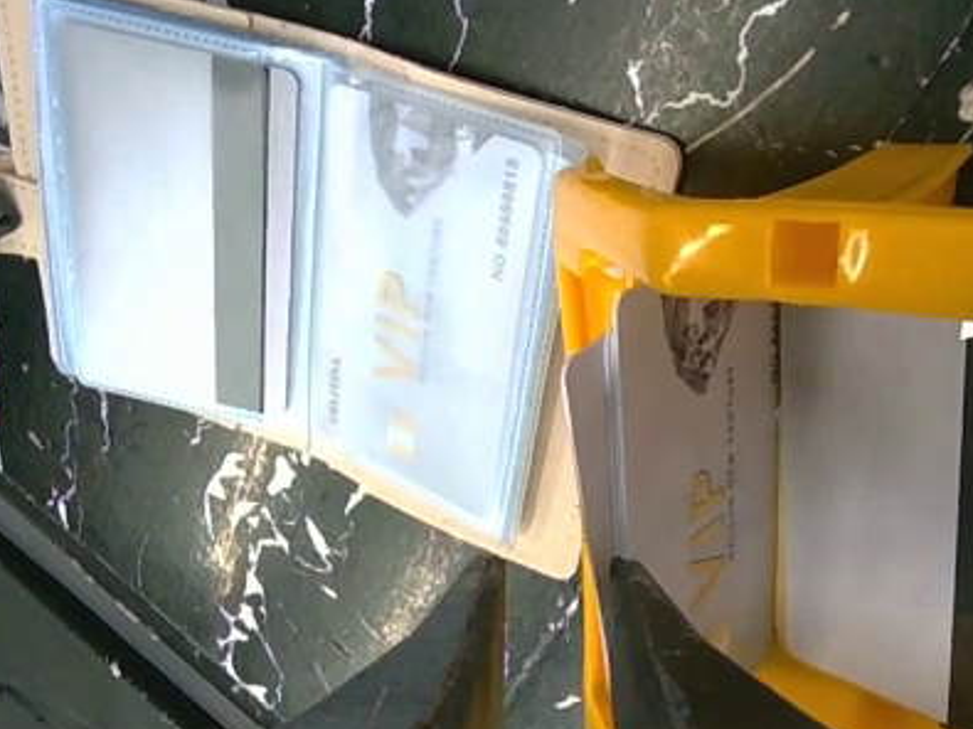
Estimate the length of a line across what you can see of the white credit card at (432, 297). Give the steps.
Actual size ≈ 8.6 cm
Edge pixels: (420, 485), (446, 107)
Size in pixels = √((446 - 420)² + (485 - 107)²) = 379 px
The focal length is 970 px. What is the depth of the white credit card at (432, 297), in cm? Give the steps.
Distance from the camera = focal length × actual size / size in pixels = 970 × 8.6 / 379 = 22.0 cm
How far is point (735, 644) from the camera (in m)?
0.181
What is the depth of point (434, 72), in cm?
19.3
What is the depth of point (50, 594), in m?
0.350
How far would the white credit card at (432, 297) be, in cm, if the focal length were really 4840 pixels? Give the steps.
Distance from the camera = focal length × actual size / size in pixels = 4840 × 8.6 / 379 = 109.8 cm
